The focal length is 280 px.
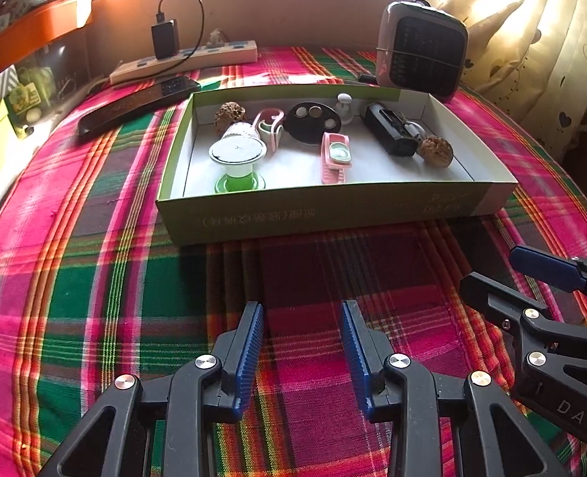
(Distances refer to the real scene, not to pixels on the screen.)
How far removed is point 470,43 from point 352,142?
493 mm

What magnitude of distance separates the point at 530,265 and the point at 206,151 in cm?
25.0

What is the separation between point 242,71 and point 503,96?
0.689 metres

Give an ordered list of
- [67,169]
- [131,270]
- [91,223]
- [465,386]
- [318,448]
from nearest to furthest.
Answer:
[465,386]
[318,448]
[131,270]
[91,223]
[67,169]

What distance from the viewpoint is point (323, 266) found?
149 millimetres

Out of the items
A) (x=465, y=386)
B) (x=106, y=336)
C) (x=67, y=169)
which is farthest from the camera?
(x=67, y=169)

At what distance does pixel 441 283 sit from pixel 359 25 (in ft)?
1.881

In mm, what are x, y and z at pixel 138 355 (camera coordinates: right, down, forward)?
(-78, 58, 113)

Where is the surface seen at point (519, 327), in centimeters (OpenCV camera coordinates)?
(9.5, 3.8, 8.3)

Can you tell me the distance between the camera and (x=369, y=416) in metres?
0.064

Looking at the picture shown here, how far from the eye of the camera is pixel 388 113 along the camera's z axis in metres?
0.223

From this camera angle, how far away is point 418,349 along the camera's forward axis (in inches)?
4.73

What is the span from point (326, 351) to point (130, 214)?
0.154m

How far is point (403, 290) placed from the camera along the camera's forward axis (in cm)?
14.1

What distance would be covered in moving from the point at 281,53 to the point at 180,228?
1.439 ft

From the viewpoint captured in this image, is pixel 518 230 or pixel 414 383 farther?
pixel 518 230

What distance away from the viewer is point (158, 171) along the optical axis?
0.641 ft

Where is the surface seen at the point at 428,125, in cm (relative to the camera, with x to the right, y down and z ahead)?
(14.4, -12.1, 25.3)

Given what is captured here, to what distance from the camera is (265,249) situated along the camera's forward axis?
155 mm

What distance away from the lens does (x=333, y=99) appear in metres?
0.237

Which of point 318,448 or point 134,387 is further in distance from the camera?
point 318,448

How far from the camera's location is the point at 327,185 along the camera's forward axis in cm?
13.1

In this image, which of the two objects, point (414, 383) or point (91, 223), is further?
point (91, 223)
